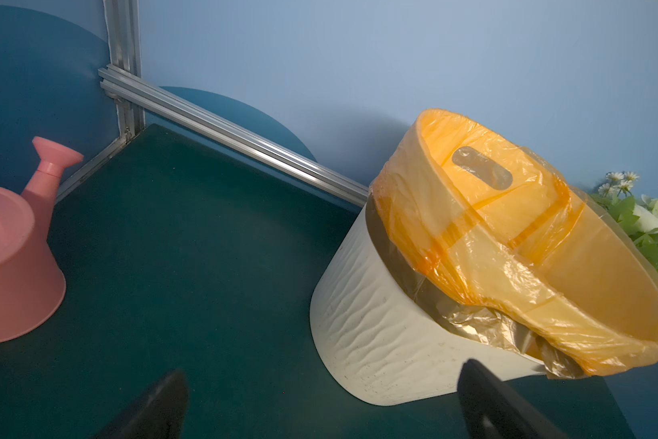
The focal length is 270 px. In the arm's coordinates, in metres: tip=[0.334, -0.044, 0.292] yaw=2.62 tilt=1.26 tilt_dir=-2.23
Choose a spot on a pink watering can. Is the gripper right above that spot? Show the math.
Pink watering can: at (1, 277)
Going straight down, the gripper lands: below the picture
Gap right in the picture: about -0.199 m
Gap up in the picture: about 0.096 m
Picture right, in the arm's axes = (cos(yaw), sin(yaw)) = (cos(2.62), sin(2.62)) = (-0.867, 0.498)
Picture up, in the arm's axes = (-sin(yaw), cos(yaw)) = (-0.498, -0.867)
Move = gap right * picture right + gap up * picture up = -0.199 * (-0.867, 0.498) + 0.096 * (-0.498, -0.867) = (0.125, -0.182) m
Target = tip + move = (0.334, -0.044) + (0.125, -0.182) = (0.459, -0.226) m
Distance to move = sqrt(0.125^2 + (-0.182)^2) = 0.221 m
Lined up (within 0.02 m)? 0.221 >= 0.02, so no
